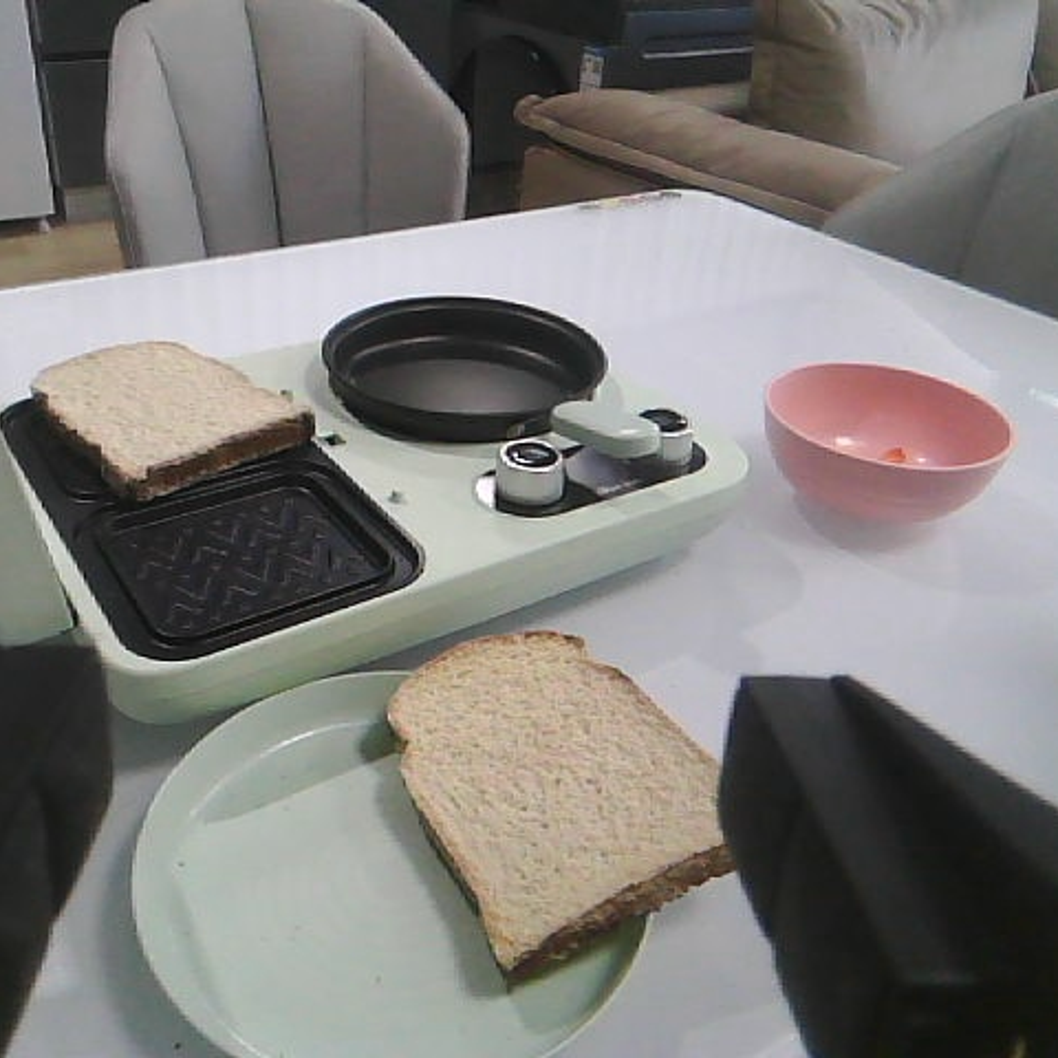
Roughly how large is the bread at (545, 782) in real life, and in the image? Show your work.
True size ≈ 10.5 cm
Opposite edges: (434, 839), (670, 719)
Size in the image = √((670 - 434)² + (839 - 719)²) = 265 px
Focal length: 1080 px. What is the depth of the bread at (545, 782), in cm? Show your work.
Distance = focal length · true size / size in the image = 1080 · 10.5 / 265 = 42.8 cm
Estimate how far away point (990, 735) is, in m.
0.48
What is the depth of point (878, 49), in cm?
188.0
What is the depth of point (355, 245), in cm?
101.4
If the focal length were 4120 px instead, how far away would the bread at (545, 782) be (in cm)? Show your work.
Distance = focal length · true size / size in the image = 4120 · 10.5 / 265 = 163.2 cm
